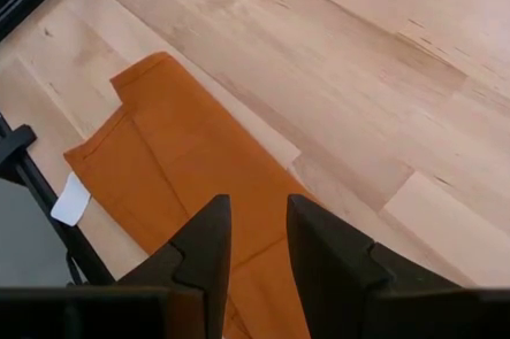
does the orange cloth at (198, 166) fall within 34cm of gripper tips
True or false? true
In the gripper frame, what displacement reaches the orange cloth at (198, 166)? left by 3.9cm, down by 8.3cm, forward by 21.8cm
